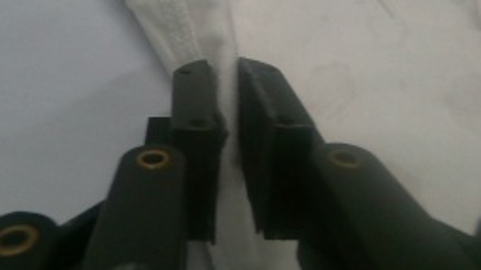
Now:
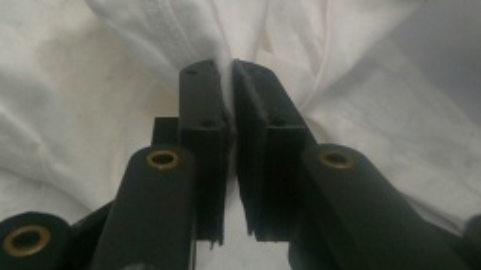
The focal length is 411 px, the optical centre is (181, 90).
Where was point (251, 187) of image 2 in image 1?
on the gripper
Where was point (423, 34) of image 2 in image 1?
out of view
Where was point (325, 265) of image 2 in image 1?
on the gripper
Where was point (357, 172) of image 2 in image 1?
on the gripper
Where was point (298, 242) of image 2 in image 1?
on the gripper
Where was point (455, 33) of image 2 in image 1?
out of view
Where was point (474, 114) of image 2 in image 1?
out of view
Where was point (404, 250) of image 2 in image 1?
on the gripper
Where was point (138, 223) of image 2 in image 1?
on the gripper
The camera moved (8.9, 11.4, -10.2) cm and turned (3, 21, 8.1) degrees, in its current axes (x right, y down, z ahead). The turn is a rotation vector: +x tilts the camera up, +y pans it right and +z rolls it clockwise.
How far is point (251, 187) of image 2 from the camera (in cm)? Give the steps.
Match in image 1: it moves with the camera, so can't triangulate
Estimated depth: about 8.5 cm
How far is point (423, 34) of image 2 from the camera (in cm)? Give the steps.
Match in image 1: out of view, so can't triangulate
Estimated depth: about 31.8 cm
